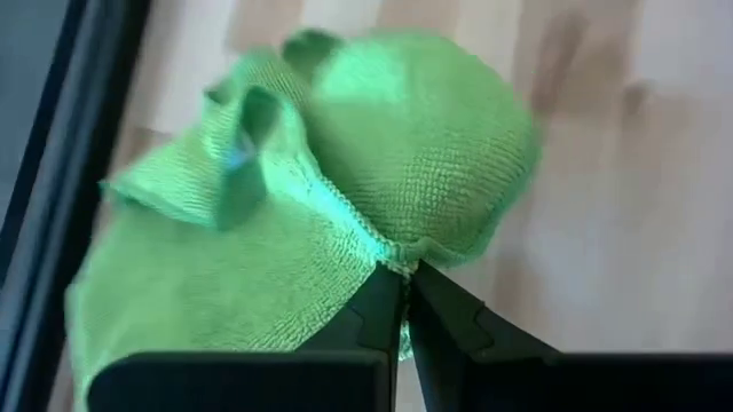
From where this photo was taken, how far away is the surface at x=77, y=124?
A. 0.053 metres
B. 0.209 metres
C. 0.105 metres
B

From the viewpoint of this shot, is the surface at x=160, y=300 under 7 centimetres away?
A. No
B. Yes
A

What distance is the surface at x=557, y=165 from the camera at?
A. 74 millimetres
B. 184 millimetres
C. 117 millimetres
B

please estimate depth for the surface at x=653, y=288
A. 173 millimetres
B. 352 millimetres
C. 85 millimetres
A

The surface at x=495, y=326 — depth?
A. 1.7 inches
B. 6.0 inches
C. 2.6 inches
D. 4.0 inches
C

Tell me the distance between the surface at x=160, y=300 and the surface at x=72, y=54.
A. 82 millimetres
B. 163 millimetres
B

